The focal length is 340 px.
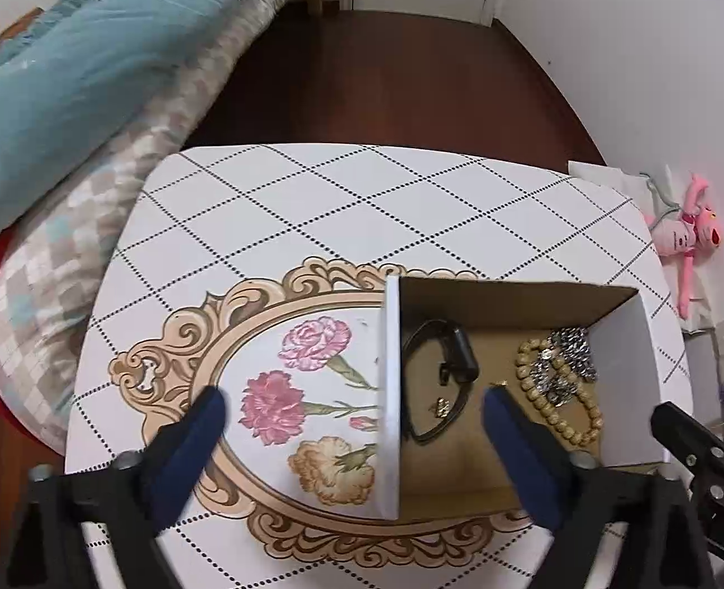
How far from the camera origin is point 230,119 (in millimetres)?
979

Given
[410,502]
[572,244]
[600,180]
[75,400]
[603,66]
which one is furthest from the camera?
[603,66]

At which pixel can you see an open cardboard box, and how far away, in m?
(394, 404), 0.143 m

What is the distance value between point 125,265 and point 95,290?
6.9cm

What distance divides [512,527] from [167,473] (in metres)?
0.216

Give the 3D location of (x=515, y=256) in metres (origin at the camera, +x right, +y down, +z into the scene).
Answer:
(0.128, -0.031, 0.264)

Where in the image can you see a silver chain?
(567, 359)

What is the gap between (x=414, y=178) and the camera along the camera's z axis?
0.965 feet

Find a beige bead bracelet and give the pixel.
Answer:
[562, 404]

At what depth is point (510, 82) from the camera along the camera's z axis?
119.5 centimetres

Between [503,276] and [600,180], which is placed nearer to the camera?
[503,276]

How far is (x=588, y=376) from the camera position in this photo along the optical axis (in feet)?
0.700

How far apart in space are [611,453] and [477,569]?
12.4cm

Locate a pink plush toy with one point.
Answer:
[685,236]

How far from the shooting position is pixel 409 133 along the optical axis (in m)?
0.977

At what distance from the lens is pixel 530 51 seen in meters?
1.223

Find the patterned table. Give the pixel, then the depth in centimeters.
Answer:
(349, 203), 27.8 centimeters

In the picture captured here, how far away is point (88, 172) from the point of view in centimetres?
26.7

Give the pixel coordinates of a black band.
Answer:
(439, 359)

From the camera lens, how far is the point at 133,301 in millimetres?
232

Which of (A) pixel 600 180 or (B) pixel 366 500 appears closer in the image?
(B) pixel 366 500

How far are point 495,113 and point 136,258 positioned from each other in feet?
4.073

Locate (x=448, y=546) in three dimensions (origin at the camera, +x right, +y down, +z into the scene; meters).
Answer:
(0.056, 0.160, 0.170)
